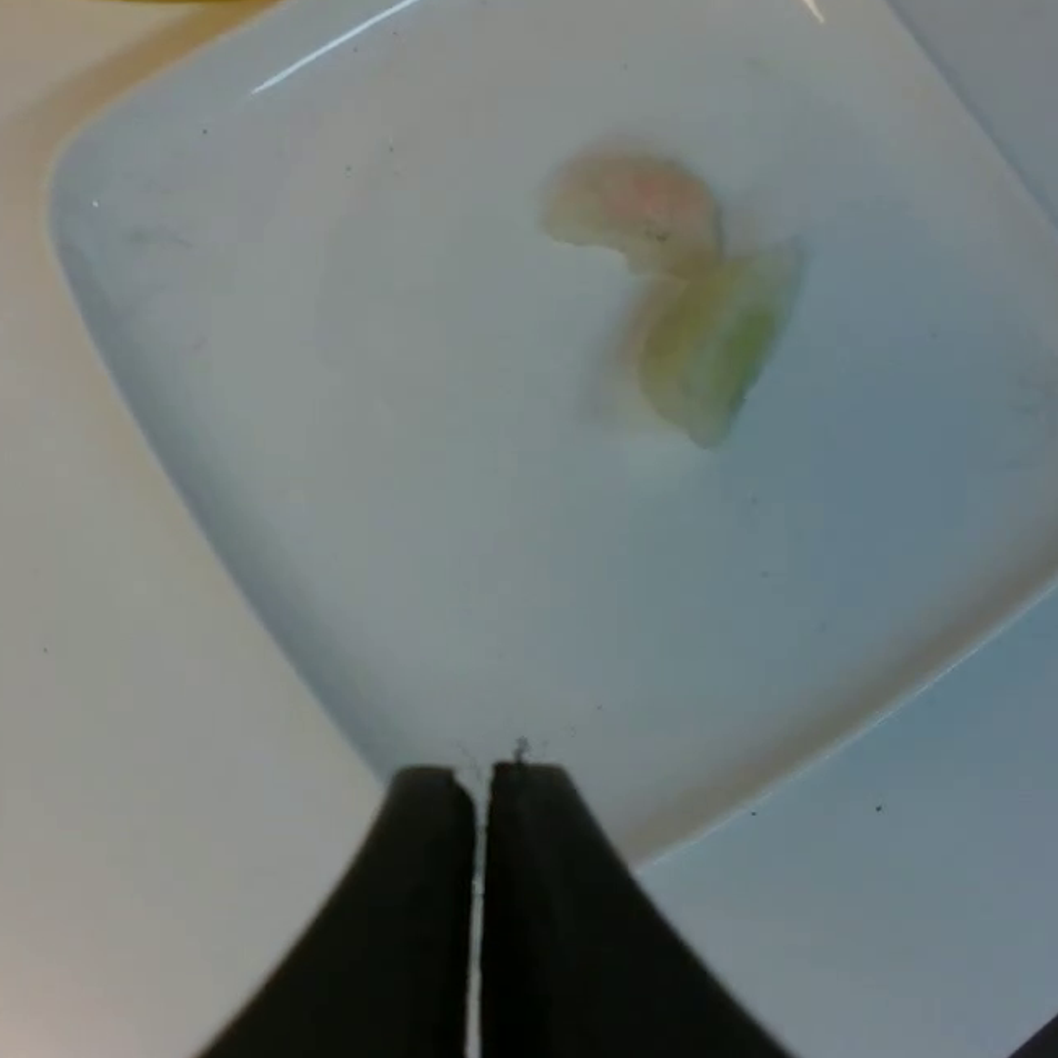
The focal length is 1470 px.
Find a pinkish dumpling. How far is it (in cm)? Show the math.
Pixel: (630, 202)
Edge pixels: (546, 209), (717, 219)
Size in the image = sqrt((717 - 546)^2 + (219 - 209)^2) = 171 px
Physical size: about 4.6 cm
Depth = focal length * physical size / size in the image = 1470 * 4.6 / 171 = 39.5 cm
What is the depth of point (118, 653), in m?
0.355
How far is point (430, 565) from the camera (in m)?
0.366
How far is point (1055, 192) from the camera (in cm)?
41.6
